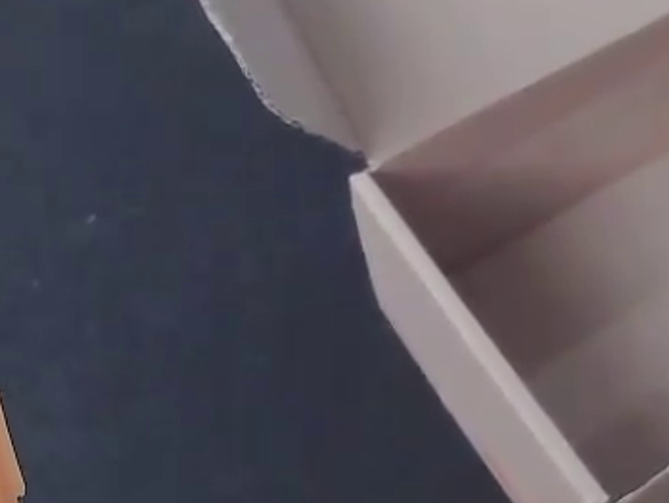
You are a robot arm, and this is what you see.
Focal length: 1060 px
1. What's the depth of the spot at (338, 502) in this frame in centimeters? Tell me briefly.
The depth is 35.8 centimeters.
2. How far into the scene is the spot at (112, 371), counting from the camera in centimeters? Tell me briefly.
Estimated at 39.4 centimeters.
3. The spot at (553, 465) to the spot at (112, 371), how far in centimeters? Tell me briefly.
Around 18.9 centimeters.
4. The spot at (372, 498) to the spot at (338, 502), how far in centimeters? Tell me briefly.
Looks like 1.2 centimeters.
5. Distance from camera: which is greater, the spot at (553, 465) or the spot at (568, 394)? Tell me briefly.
Probably the spot at (568, 394).
